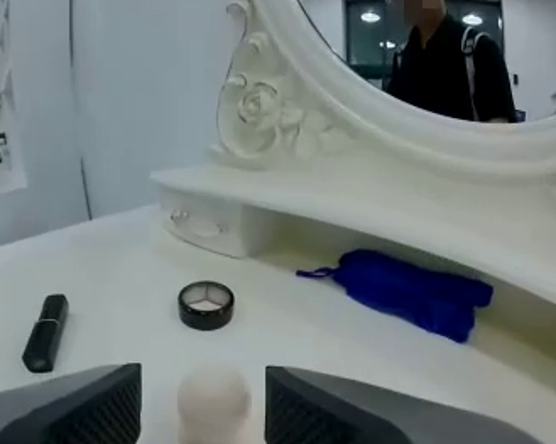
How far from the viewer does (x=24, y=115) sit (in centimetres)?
61.5

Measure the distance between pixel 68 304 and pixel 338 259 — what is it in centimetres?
30.8

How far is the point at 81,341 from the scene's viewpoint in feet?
0.48

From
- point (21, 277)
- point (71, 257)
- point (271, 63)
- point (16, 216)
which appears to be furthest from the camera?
point (16, 216)

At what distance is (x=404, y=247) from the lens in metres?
0.28

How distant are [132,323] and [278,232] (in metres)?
0.22

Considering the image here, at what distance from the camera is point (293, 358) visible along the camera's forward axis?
182 mm

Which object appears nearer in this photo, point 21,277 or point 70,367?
point 70,367

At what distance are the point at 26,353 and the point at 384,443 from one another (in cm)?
20.7

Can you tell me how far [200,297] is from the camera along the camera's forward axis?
207 millimetres

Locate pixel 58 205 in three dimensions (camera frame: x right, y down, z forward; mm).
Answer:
(-904, -92, 808)

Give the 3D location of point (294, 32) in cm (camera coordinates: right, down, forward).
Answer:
(3.5, -24.6, 30.7)

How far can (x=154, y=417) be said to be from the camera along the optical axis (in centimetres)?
11.3

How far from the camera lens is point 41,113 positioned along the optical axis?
2.201 feet

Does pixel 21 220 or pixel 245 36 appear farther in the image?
pixel 21 220

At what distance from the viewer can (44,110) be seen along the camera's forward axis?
0.68m

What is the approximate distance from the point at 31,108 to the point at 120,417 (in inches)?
45.04

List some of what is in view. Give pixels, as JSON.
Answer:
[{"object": "pale round sponge", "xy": [213, 404]}]
